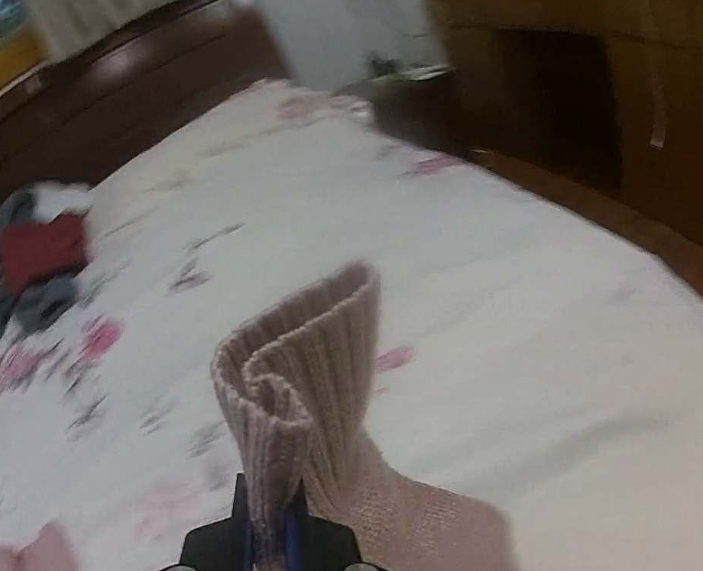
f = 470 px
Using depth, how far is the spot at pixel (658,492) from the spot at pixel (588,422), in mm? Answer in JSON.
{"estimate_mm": 81}
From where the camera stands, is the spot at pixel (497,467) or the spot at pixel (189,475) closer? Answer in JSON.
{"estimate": "spot at pixel (497,467)"}
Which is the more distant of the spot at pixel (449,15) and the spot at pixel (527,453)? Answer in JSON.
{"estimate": "spot at pixel (449,15)"}
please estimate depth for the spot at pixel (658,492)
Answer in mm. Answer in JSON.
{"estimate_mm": 251}
